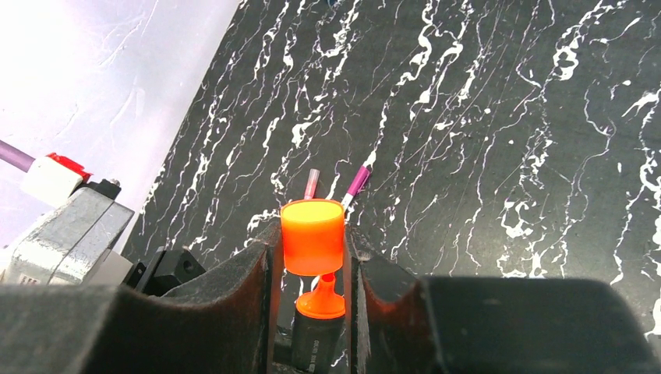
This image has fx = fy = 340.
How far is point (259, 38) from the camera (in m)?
0.601
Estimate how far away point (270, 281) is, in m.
0.098
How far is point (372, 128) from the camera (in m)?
0.463
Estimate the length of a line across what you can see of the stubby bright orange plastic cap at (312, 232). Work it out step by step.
Real span ≈ 3.3 cm
Endpoints: (311, 200), (315, 275)
Span in the image = √((315 - 311)² + (275 - 200)²) = 75 px
